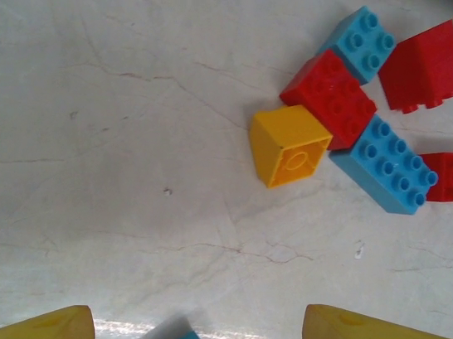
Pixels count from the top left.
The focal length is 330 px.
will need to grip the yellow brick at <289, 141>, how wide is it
4.2cm
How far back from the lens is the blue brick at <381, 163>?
19.0cm
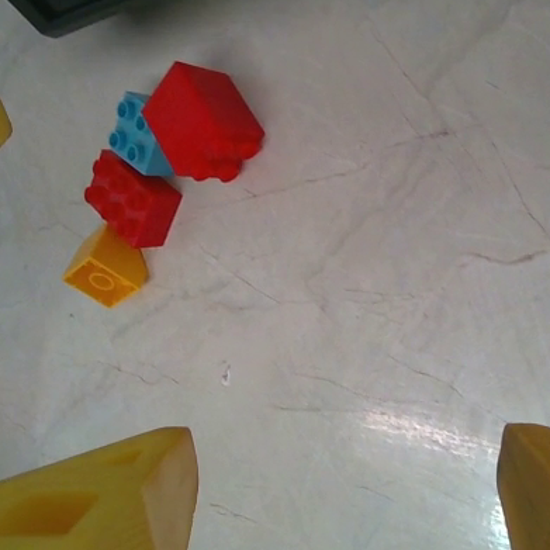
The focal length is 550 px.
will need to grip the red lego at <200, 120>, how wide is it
4.1cm
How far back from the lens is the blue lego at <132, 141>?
27.4cm
